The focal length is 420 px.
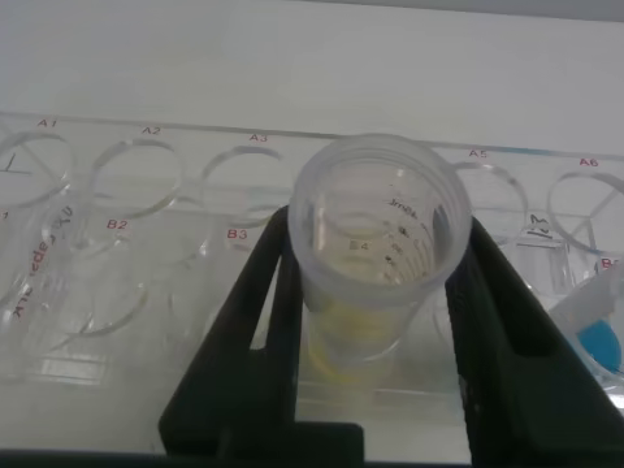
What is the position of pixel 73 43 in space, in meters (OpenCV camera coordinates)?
(-0.153, -0.122, 0.280)

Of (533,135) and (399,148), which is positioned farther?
(533,135)

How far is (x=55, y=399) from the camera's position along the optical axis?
0.567 feet

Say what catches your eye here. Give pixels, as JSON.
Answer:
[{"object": "rack", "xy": [213, 239]}, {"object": "yellow tube", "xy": [372, 265]}]

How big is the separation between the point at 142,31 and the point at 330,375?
9.91 inches

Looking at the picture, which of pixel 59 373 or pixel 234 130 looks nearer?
pixel 59 373

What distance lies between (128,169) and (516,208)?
200mm

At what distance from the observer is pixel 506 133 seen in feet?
0.752

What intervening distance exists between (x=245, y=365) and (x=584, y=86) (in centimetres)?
26.9

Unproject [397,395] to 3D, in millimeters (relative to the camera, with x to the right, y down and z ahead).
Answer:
(34, 65, 166)

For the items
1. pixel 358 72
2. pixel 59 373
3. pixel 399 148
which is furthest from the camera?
pixel 358 72

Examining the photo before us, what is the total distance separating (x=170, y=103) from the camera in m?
0.251

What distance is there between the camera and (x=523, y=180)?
21.4 centimetres

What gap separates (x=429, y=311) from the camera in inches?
7.03

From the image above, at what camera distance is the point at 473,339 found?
8.5 cm

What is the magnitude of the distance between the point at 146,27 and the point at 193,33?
32 mm

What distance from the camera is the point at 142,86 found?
259 mm

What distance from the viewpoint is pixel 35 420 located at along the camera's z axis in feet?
0.557
